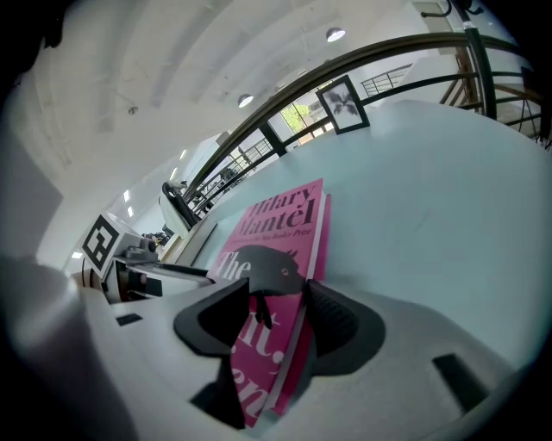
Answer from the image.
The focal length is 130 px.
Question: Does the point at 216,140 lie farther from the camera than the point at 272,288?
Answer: yes

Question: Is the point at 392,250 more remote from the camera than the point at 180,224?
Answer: no

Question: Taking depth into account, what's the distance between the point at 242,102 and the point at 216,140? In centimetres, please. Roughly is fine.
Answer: 249

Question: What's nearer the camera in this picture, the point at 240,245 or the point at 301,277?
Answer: point at 301,277

